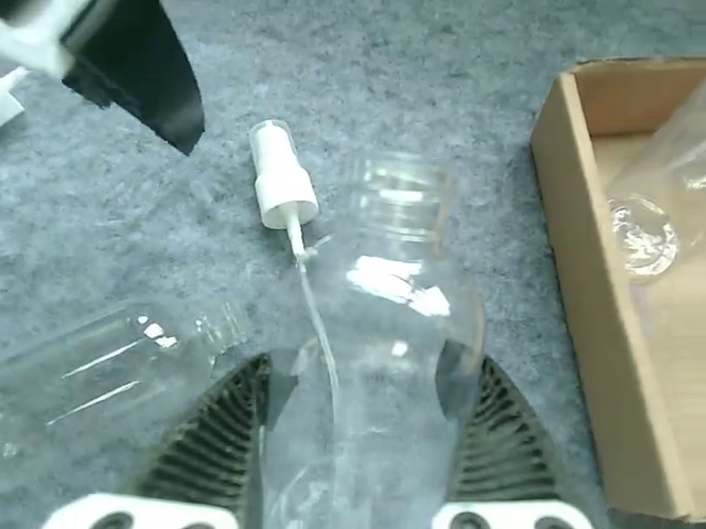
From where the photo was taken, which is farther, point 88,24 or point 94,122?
point 94,122

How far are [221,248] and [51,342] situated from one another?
0.071 m

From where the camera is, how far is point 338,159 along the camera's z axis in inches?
8.60

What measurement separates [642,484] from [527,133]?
0.146m

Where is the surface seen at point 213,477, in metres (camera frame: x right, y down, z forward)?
(-0.026, 0.036, 0.084)

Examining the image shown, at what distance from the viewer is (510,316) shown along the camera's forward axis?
19.2cm

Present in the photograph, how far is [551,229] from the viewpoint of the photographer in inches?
7.89

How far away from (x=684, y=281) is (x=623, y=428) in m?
0.075

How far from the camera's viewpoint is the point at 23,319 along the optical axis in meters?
0.192

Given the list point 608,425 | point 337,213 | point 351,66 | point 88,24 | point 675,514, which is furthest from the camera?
point 351,66

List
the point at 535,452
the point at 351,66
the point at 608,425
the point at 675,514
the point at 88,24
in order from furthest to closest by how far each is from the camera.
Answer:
the point at 351,66, the point at 608,425, the point at 675,514, the point at 88,24, the point at 535,452

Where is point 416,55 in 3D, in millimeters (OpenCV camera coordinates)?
(25, -101, 239)

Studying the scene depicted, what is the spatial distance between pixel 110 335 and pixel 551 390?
166 mm

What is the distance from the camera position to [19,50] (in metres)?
0.101

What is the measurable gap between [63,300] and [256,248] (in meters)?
0.077

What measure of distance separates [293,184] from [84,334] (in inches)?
3.86

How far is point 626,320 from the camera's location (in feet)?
0.486

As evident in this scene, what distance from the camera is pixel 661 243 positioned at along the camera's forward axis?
200 mm

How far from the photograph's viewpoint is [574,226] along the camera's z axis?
17.8cm

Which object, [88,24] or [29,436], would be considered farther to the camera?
[29,436]

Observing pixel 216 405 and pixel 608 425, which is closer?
pixel 216 405

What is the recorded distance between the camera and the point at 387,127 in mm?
225

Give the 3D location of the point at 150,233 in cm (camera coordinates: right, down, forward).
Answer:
(-8.9, -1.3, 20.6)
